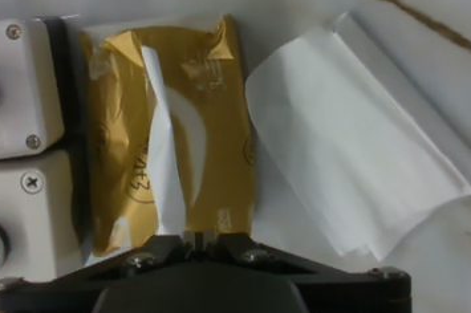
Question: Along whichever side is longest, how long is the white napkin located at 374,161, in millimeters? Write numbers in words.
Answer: one hundred thirty-five millimetres

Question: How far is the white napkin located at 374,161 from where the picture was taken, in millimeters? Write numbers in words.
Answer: three hundred sixty-one millimetres

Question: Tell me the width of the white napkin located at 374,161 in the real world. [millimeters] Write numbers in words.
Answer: ninety-three millimetres

